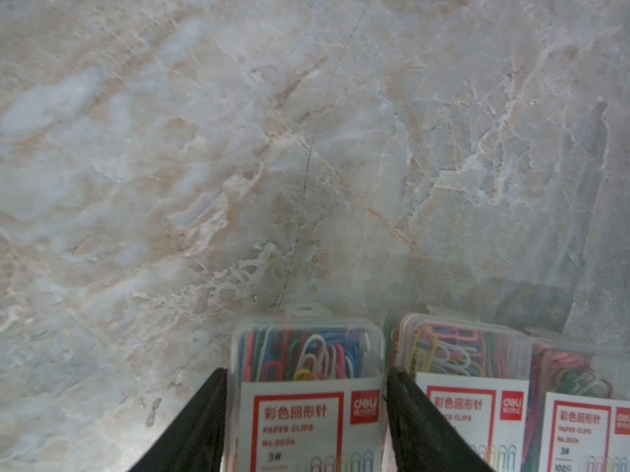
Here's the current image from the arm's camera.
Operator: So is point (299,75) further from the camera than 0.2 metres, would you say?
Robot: no
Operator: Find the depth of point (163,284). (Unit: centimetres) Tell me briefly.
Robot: Looking through the camera, point (163,284) is about 9.8 centimetres away.
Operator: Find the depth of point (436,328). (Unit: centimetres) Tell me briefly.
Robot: The z-distance from the camera to point (436,328) is 10.6 centimetres.
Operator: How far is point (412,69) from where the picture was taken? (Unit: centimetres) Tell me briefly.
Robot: The z-distance from the camera to point (412,69) is 12.6 centimetres.
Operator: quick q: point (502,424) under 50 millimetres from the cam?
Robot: no
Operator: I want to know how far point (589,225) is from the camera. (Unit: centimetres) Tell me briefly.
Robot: In this image, the depth of point (589,225) is roughly 14.8 centimetres.
